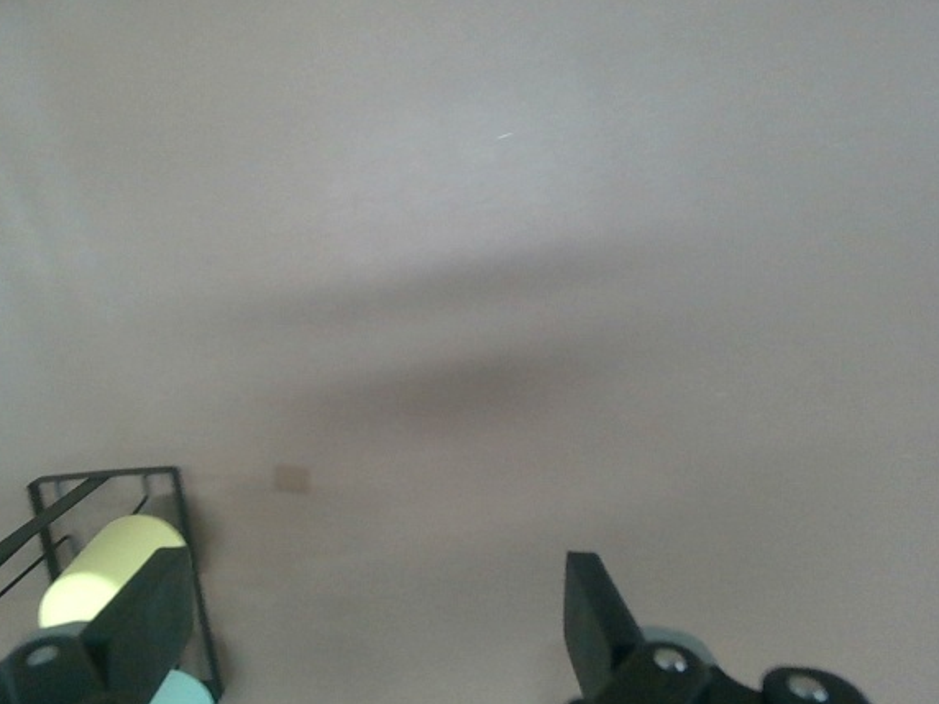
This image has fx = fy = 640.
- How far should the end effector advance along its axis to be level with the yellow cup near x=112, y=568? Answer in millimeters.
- Approximately 249 millimeters
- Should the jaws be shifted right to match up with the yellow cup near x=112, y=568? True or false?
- False
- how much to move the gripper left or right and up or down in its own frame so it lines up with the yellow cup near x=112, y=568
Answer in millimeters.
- 198 millimeters left; 128 millimeters down
